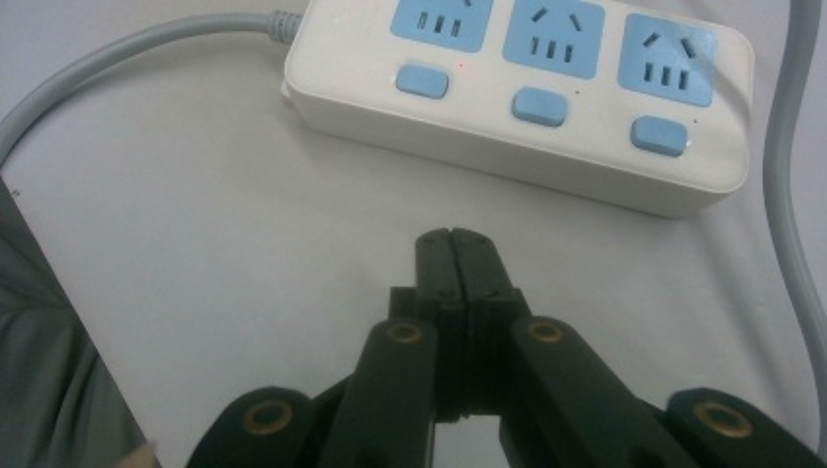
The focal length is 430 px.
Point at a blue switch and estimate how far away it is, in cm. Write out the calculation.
Position in the image: (539, 106)
Edge pixels: (513, 99), (564, 112)
Size in pixels = sqrt((564 - 513)^2 + (112 - 99)^2) = 53 px
True size ≈ 1.8 cm
Distance from the camera = focal length * true size / size in pixels = 430 * 1.8 / 53 = 14.6 cm
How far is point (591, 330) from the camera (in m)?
0.16
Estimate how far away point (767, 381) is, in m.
0.15
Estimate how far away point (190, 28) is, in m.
0.17
